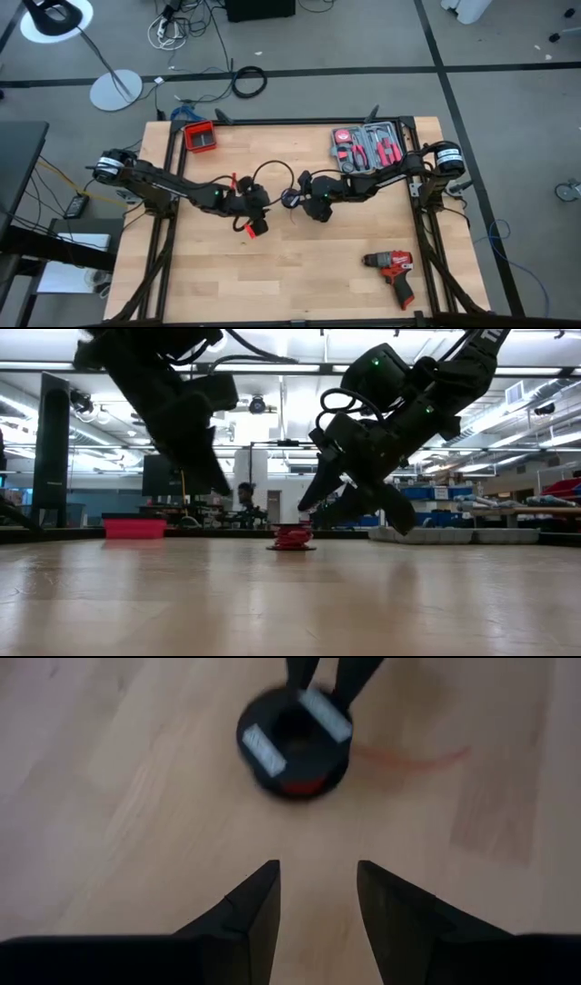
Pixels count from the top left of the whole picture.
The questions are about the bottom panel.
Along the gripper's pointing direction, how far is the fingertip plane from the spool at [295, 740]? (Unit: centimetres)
8.0 cm
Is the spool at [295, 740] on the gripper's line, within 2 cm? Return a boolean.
false
